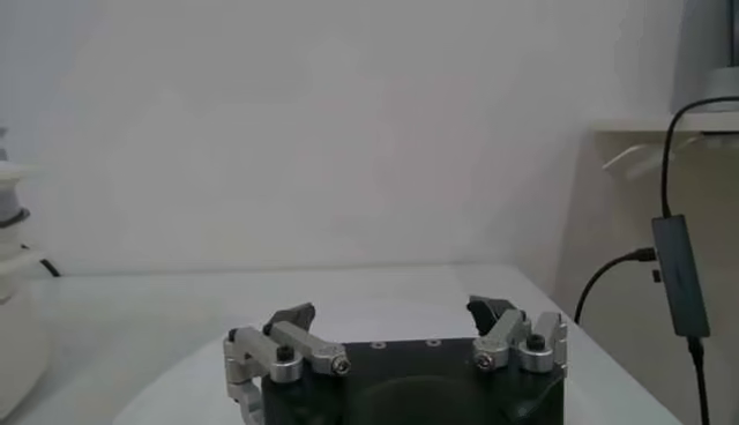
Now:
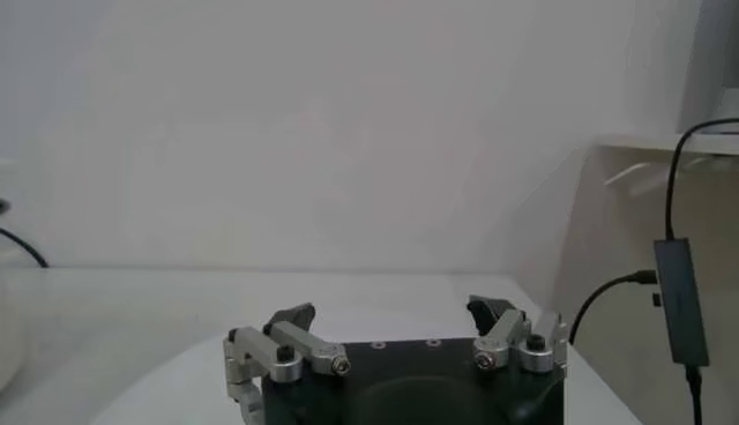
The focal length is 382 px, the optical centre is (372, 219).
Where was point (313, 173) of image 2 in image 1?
[316, 171]
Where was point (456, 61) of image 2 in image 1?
[451, 55]
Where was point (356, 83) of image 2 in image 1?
[354, 81]
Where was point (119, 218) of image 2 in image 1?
[128, 225]
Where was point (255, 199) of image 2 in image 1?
[261, 199]
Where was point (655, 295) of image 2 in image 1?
[655, 271]
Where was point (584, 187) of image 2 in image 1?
[582, 172]
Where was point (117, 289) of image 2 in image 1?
[130, 293]
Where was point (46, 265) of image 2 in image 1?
[59, 274]
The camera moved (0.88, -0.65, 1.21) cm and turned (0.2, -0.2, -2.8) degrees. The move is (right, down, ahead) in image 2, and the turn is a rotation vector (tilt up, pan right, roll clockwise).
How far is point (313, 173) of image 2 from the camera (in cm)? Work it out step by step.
Match in image 1: (316, 171)
Lens distortion: small
Corrected for the turn = (316, 171) rotated by (-0.2, 0.2, 2.8) degrees = (320, 170)
Shift in x = 320 − 313 = 7 px, too small to triangulate
Depth ≈ 54.8 cm
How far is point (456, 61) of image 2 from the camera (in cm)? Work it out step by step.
Match in image 1: (451, 55)
Lens distortion: small
Corrected for the turn = (451, 55) rotated by (-0.2, 0.2, 2.8) degrees = (460, 61)
Shift in x = 460 − 456 = 4 px, too small to triangulate
Depth ≈ 50.1 cm
